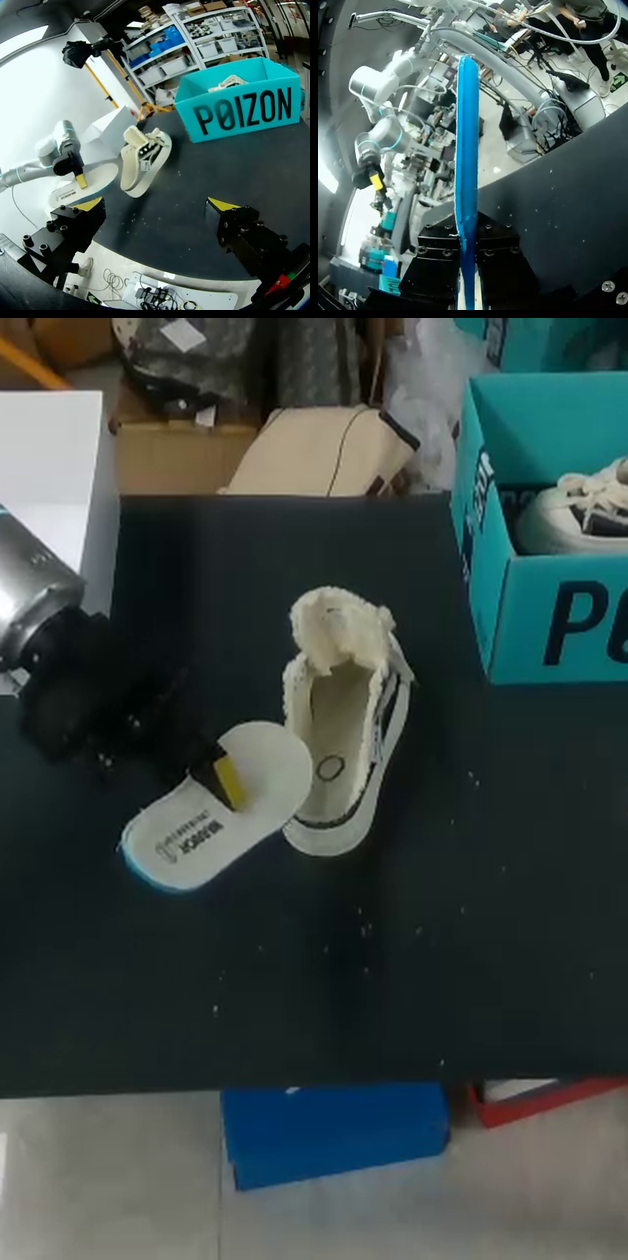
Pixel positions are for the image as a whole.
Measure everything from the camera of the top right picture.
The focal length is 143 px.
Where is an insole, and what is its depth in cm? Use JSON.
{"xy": [465, 158], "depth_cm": 7.3}
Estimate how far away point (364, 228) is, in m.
3.239
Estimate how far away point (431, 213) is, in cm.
58.9
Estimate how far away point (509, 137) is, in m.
1.054
